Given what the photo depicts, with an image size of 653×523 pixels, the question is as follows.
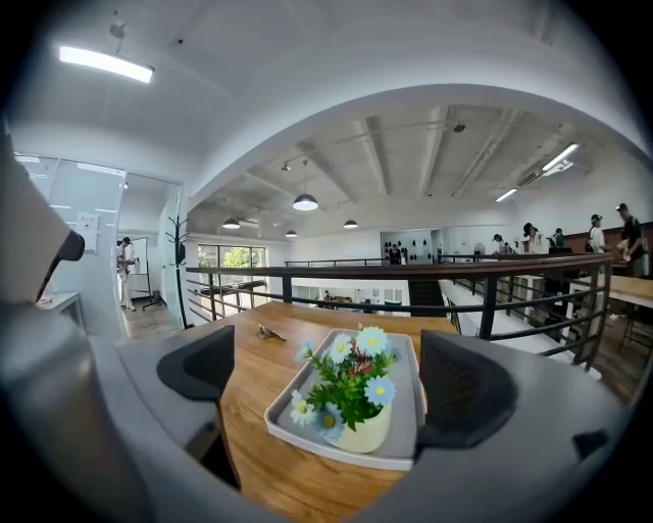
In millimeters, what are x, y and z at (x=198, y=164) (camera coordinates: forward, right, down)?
(2090, -2347, -1710)

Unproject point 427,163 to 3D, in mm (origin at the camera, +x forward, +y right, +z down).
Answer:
(3639, 2948, -2758)

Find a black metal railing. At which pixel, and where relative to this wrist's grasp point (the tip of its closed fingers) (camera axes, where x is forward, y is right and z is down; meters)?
[430,271], offset (0.617, 0.554, 0.016)

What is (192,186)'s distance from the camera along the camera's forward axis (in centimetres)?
206.3

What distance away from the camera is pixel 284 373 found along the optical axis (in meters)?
0.344

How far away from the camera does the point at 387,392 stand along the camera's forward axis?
147 mm

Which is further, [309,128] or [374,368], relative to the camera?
[309,128]

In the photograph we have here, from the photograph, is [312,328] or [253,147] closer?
[312,328]

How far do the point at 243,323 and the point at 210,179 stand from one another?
7.144ft

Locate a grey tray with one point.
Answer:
[408, 409]

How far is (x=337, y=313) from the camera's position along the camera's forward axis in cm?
76.6

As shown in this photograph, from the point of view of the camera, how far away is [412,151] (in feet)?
11.027

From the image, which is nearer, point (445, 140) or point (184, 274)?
point (184, 274)

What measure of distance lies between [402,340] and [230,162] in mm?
2254

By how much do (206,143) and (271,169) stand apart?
1.922m

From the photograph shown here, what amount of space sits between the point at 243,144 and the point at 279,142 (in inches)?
20.79

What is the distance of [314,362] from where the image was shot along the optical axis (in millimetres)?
185

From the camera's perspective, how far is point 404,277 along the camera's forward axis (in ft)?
2.622

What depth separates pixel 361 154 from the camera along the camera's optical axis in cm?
362.9
